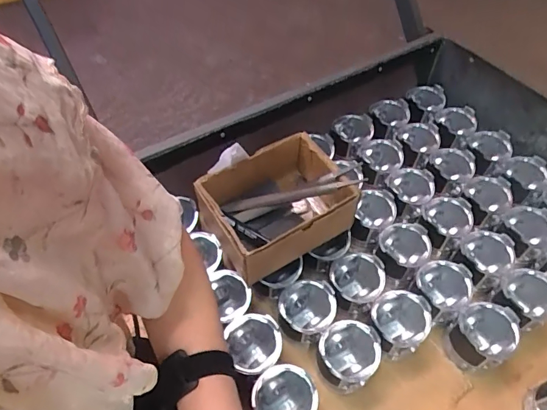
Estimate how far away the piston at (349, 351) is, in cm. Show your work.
Endpoints: (347, 319), (347, 392)
Physical size: about 10.6 cm
Size in the image = 392 - 319 = 73 px
Focal length: about 420 px
Depth = focal length * physical size / size in the image = 420 * 10.6 / 73 = 61.0 cm
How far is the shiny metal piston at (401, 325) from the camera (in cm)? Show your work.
Endpoints: (397, 289), (396, 358)
Physical size: about 10.4 cm
Size in the image = sqrt((397 - 396)^2 + (358 - 289)^2) = 69 px
Depth = focal length * physical size / size in the image = 420 * 10.4 / 69 = 63.3 cm
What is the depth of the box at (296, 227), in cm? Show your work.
Endpoints: (225, 261), (358, 186)
Physical size: about 23.5 cm
Size in the image = sqrt((358 - 225)^2 + (261 - 186)^2) = 153 px
Depth = focal length * physical size / size in the image = 420 * 23.5 / 153 = 64.5 cm
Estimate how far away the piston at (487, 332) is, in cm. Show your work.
Endpoints: (444, 336), (521, 335)
Physical size: about 11.4 cm
Size in the image = sqrt((521 - 444)^2 + (336 - 335)^2) = 77 px
Depth = focal length * physical size / size in the image = 420 * 11.4 / 77 = 62.2 cm
